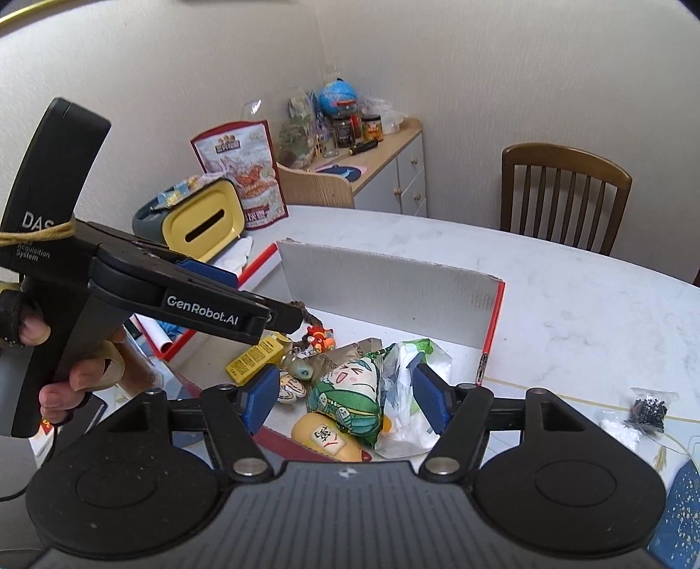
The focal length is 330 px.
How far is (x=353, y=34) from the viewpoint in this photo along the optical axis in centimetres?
90.0

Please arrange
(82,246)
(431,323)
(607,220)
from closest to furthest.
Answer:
(82,246)
(431,323)
(607,220)

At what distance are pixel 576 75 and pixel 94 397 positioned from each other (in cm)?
141.6

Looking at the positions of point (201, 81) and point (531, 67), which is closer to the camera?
point (201, 81)

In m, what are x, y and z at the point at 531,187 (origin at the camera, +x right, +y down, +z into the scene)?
(0.613, -0.346, 0.921)

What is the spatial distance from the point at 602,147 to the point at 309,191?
3.192 feet

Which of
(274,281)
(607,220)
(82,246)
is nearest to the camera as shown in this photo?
(82,246)

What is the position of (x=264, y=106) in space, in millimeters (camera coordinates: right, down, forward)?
(-206, -464, 709)

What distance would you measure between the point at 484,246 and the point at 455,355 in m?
0.235

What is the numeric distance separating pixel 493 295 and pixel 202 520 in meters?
0.315

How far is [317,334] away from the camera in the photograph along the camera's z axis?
38.4cm

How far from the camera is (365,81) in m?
1.016

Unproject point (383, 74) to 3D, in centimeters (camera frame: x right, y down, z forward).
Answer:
(12.9, -76.9, 97.1)

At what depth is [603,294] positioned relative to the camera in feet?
1.242

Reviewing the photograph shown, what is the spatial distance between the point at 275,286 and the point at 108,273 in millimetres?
316

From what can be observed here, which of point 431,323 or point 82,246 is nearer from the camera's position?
point 82,246

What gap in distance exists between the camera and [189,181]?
20.17 inches

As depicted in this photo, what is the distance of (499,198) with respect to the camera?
1.092m

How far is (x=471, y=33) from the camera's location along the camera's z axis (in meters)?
0.742

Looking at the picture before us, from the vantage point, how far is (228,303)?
0.463ft

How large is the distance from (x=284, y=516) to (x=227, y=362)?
1.138ft

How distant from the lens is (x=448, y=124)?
1.002 m

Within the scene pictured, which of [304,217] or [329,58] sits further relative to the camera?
[329,58]
